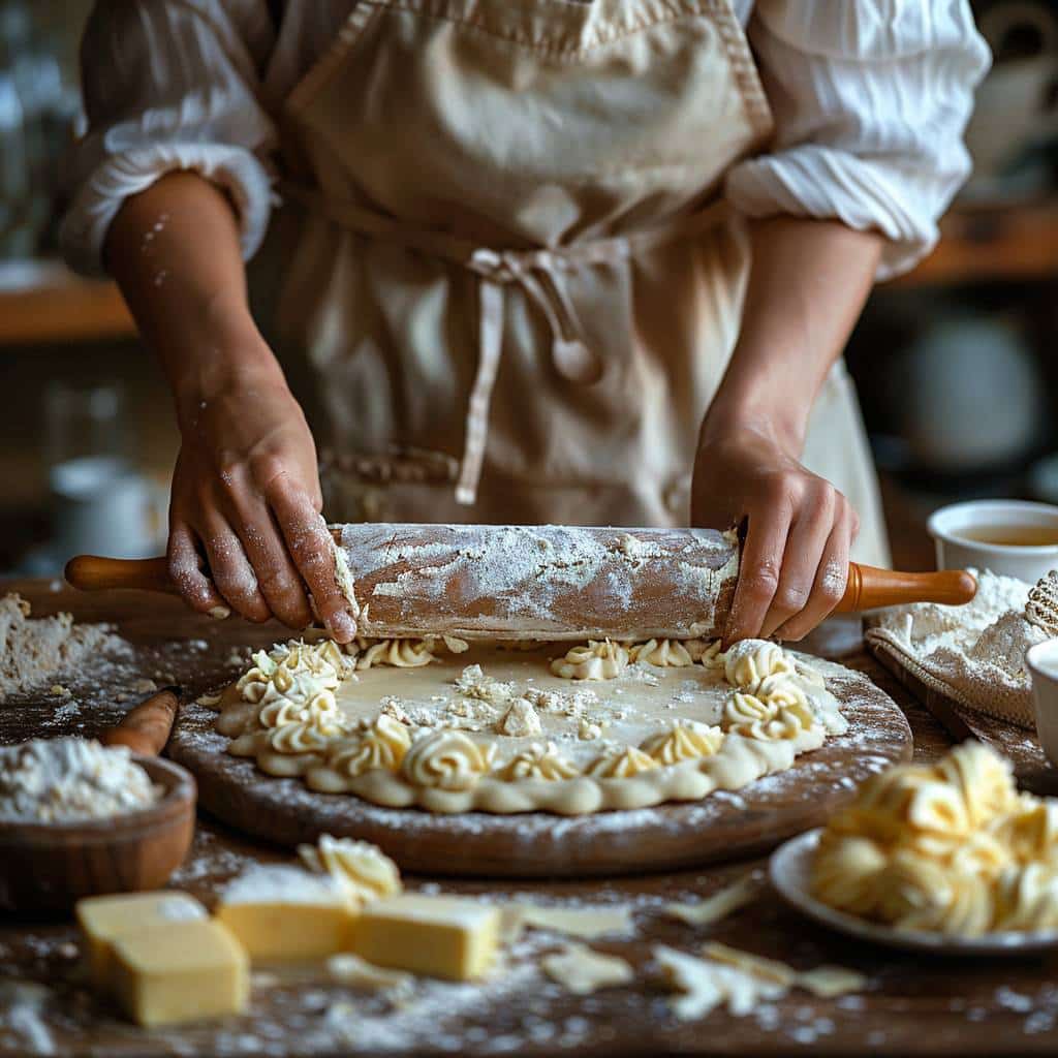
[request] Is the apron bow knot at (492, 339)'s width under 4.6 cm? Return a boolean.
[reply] False
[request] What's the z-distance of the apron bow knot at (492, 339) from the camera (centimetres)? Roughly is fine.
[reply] 128 cm.
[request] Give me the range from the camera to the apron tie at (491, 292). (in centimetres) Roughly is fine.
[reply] 128 cm.
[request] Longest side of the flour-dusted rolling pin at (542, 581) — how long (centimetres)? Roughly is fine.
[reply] 46 cm.
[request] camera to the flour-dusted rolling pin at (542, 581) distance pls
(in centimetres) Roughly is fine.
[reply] 107 cm.
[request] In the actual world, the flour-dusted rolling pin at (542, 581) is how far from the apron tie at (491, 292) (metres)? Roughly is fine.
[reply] 0.27 m.
